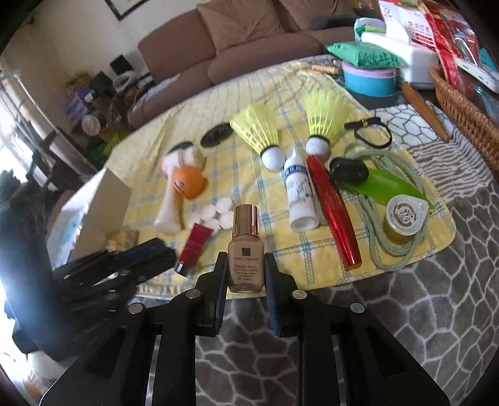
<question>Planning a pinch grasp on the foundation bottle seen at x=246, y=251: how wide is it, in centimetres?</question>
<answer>2.2</answer>
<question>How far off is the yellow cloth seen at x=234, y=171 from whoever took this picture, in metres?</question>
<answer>0.243</answer>
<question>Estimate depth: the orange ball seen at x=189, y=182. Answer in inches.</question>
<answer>8.8</answer>
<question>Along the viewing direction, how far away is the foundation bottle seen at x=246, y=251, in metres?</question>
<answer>0.113</answer>
